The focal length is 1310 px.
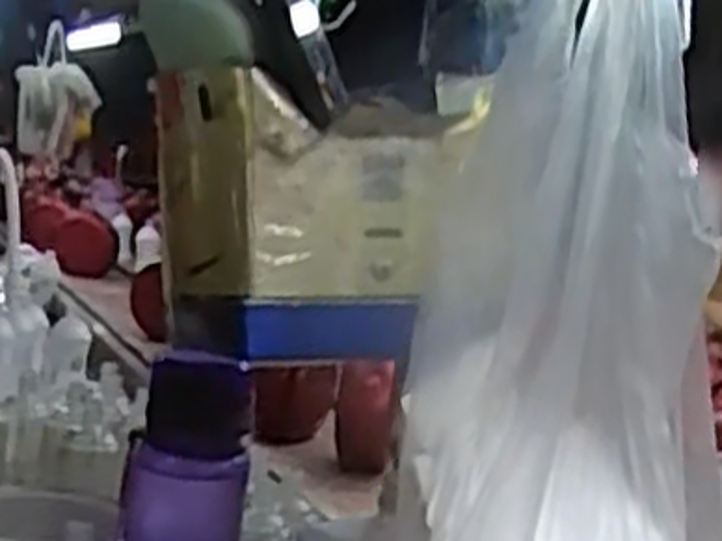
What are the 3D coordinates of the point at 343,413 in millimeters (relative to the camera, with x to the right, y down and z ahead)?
(-18, 149, 1359)

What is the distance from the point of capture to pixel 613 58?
54.0 cm

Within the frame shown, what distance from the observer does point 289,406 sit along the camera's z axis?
1.43 meters

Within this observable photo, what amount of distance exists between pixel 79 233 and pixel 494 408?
2268 mm

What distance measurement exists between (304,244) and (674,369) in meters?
0.18

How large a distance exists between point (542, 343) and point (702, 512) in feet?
0.51

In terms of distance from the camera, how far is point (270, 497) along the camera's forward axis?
3.061 ft

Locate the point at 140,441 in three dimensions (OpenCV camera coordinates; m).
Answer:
(-0.135, 0.105, 0.795)

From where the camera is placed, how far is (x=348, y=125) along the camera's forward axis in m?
0.62

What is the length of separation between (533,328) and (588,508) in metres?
0.08

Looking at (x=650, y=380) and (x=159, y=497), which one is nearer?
(x=650, y=380)

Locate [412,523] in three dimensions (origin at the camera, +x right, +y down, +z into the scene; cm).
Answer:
(2.2, 11.0, 56.6)

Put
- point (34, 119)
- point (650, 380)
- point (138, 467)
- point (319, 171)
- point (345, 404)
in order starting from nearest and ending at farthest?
point (650, 380) < point (319, 171) < point (138, 467) < point (345, 404) < point (34, 119)

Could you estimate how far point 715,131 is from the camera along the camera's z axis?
191.0 cm

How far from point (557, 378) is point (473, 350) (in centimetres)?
4.5

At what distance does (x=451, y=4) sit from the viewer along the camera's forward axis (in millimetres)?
696

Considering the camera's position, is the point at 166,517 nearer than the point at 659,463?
No

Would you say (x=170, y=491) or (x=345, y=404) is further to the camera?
(x=345, y=404)

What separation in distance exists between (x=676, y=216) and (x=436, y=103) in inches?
5.39

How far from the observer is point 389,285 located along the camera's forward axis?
632 millimetres

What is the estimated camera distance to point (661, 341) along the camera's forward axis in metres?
0.56

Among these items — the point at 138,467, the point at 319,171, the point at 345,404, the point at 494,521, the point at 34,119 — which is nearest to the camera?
the point at 494,521

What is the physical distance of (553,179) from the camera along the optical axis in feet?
1.81
